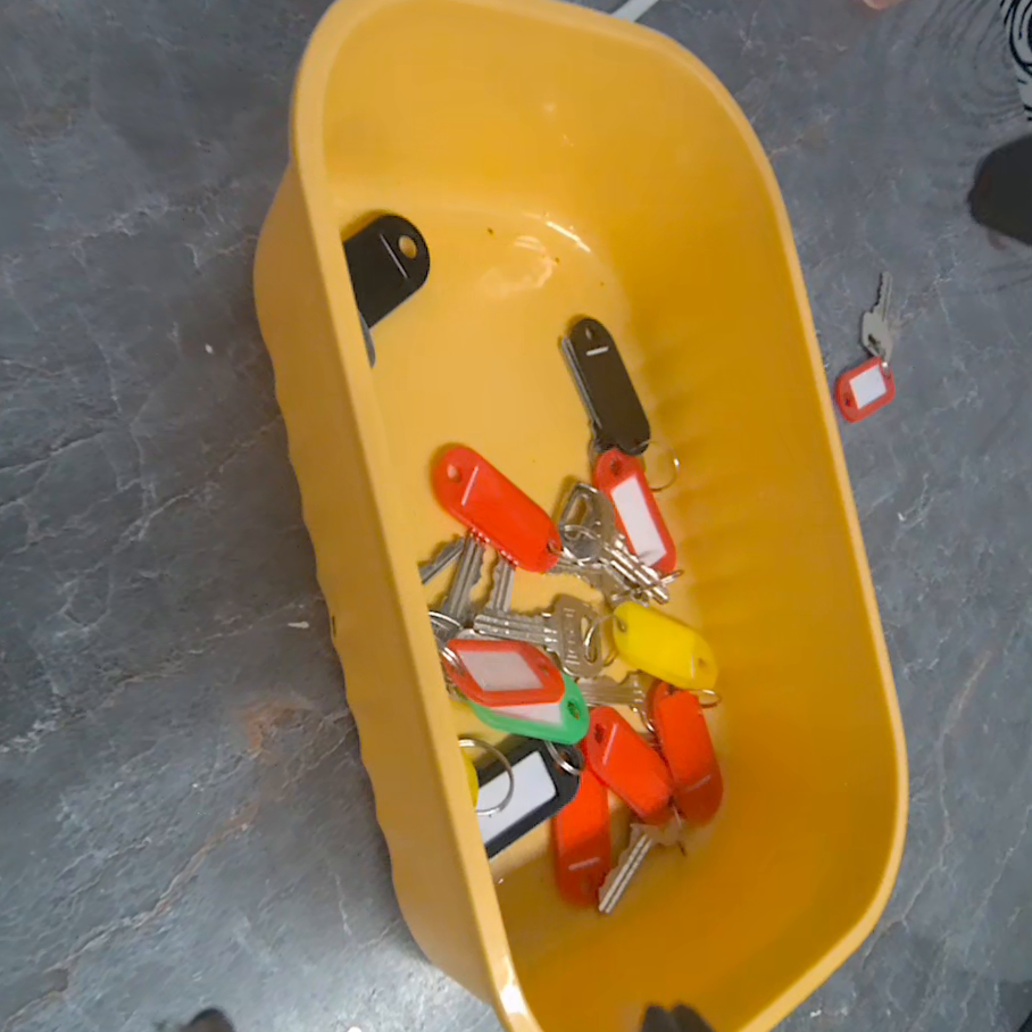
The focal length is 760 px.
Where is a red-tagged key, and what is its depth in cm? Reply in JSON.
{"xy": [474, 490], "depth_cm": 23.1}
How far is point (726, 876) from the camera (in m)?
0.245
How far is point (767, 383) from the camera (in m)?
0.246
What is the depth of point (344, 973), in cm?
20.2
